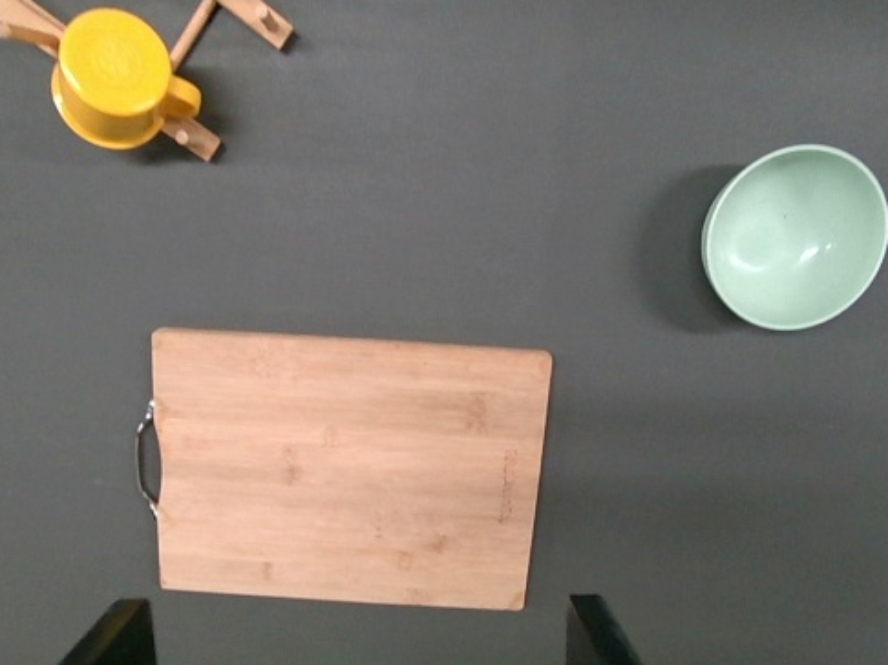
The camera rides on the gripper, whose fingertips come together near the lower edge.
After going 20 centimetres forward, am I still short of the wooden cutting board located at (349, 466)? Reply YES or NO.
YES.

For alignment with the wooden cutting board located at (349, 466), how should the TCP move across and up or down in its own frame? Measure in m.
Left: 0.040 metres; down: 0.056 metres.

